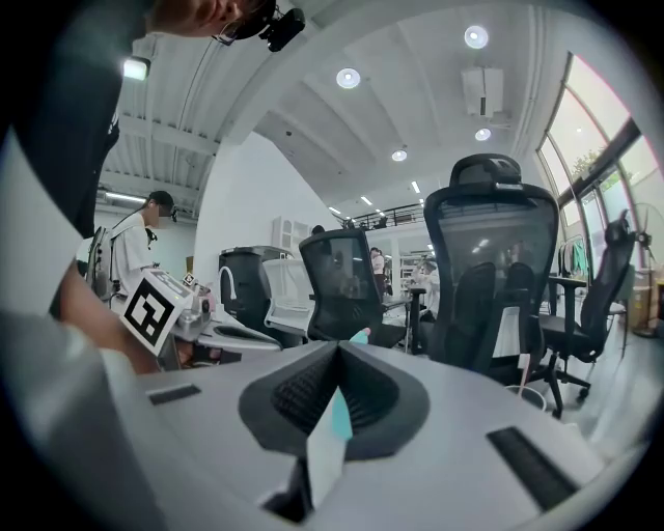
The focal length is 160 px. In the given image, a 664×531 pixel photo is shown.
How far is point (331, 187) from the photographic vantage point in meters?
6.038

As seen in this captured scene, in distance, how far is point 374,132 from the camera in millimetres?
3761

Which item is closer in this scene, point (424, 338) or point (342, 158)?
point (424, 338)

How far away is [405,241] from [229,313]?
18.476ft

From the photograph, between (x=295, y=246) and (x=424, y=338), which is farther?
(x=295, y=246)

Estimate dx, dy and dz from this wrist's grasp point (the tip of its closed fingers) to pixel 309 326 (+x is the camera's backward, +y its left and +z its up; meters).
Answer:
(-0.802, 0.166, -0.326)

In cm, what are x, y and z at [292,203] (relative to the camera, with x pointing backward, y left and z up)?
(-304.8, 94.9, 124.2)

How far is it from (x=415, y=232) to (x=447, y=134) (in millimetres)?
3418

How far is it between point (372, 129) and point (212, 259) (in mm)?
5037

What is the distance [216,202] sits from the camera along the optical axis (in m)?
1.350

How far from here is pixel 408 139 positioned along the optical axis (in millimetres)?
3894

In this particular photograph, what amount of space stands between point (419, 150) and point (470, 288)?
588.6cm

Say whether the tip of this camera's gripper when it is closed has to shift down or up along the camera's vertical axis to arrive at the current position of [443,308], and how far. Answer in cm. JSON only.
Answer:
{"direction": "down", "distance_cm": 10.2}

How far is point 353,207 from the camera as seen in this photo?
652.6 cm

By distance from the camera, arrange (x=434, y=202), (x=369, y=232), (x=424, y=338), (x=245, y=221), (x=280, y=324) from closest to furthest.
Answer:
(x=434, y=202) < (x=424, y=338) < (x=280, y=324) < (x=245, y=221) < (x=369, y=232)

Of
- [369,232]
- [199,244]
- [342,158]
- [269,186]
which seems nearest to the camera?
[199,244]

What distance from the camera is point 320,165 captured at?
511.0 cm

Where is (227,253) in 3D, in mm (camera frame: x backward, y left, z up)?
(-1292, 1033, 97)

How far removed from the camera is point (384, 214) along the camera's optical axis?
19.600ft

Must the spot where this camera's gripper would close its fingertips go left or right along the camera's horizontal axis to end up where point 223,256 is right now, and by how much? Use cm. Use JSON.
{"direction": "left", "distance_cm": 112.3}

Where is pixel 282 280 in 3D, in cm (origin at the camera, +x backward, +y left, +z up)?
(-117.9, 43.1, -12.9)

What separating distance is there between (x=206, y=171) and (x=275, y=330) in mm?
2837

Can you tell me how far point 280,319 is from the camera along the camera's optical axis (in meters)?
1.105

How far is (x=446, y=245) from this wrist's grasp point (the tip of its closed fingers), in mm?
485

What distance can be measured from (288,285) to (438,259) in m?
1.026

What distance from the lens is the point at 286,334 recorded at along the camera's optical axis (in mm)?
1282
